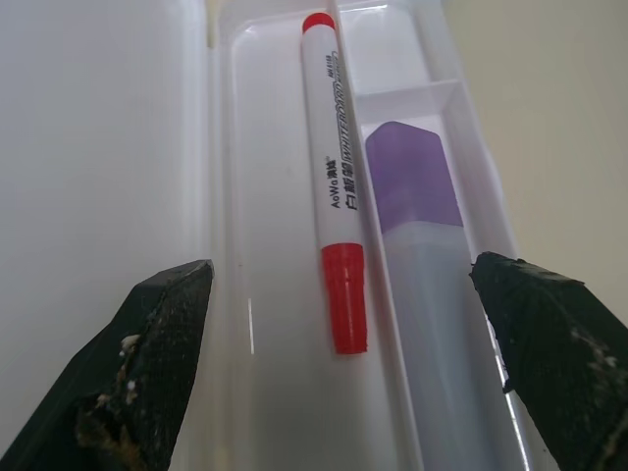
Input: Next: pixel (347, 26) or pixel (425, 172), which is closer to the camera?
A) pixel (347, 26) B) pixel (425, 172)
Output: B
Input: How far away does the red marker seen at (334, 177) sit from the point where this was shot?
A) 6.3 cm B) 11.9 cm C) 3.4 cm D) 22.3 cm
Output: B
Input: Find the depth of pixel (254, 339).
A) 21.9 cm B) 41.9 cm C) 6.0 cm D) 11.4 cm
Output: D
